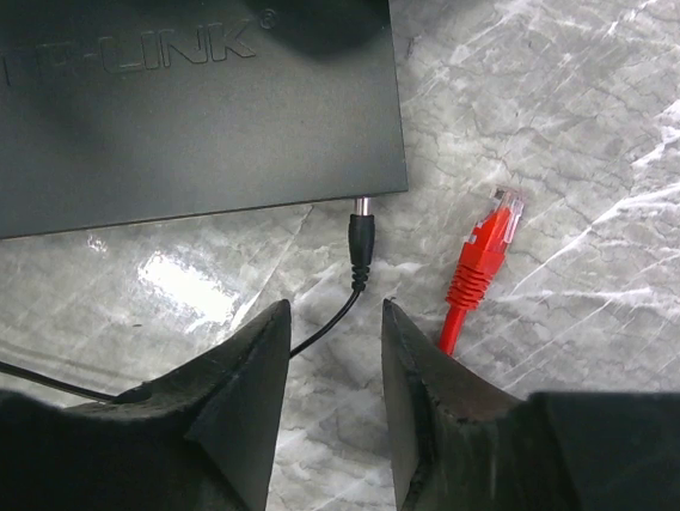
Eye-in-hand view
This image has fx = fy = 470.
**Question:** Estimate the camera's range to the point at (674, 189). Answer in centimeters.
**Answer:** 16.2cm.

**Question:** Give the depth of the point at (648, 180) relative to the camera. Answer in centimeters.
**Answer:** 16.2cm.

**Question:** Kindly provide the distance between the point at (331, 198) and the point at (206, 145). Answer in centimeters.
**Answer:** 4.0cm.

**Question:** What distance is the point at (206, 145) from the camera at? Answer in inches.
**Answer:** 5.5in.

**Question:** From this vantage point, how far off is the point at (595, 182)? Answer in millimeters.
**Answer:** 162mm.

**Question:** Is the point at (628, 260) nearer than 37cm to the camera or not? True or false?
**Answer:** True.

